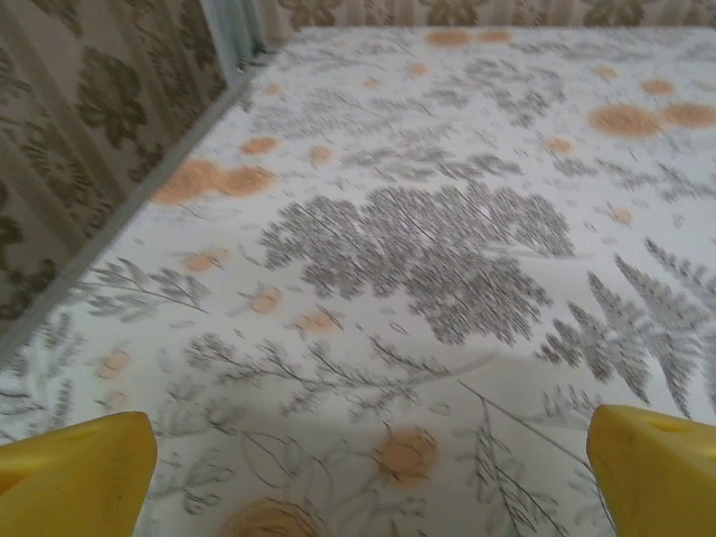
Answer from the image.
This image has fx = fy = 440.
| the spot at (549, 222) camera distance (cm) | 22.0 |
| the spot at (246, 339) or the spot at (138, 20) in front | spot at (246, 339) |
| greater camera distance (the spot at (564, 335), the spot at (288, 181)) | spot at (288, 181) |
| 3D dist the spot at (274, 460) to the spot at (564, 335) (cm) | 12.2 |
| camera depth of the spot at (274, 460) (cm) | 15.3 |
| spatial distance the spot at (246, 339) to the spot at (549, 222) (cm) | 15.8 |
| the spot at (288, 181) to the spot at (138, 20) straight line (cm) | 21.1 |
